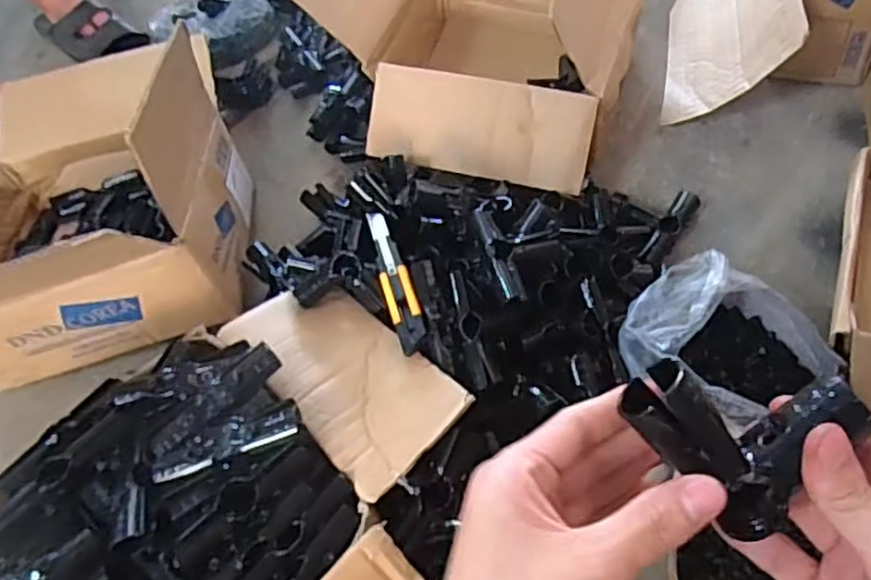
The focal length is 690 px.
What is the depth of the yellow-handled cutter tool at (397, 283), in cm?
78.2
